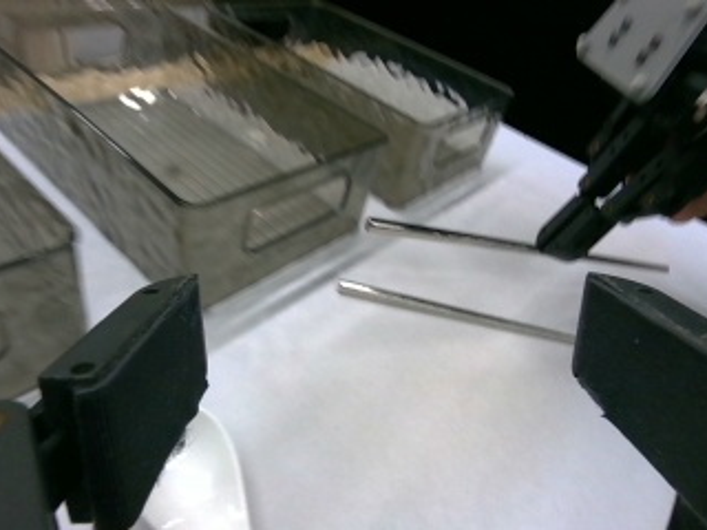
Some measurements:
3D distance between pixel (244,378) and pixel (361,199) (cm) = 15
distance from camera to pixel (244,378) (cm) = 24
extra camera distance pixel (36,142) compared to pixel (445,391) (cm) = 5
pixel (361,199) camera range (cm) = 33
